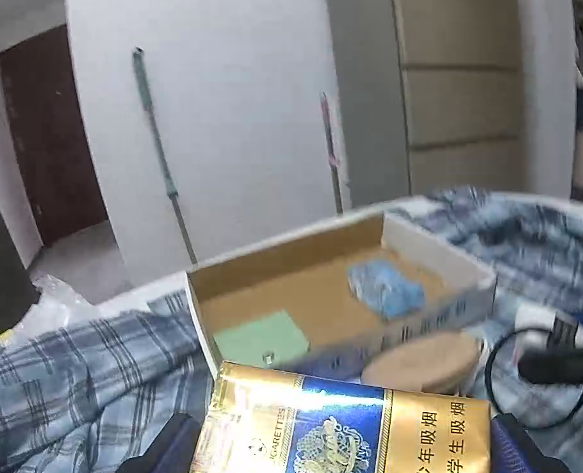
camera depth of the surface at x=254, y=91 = 1.39m.
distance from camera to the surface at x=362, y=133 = 1.39m.
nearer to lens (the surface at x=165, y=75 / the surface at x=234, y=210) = The surface at x=165, y=75.
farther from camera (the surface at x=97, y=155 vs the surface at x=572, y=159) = The surface at x=572, y=159.
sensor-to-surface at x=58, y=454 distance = 0.22m.
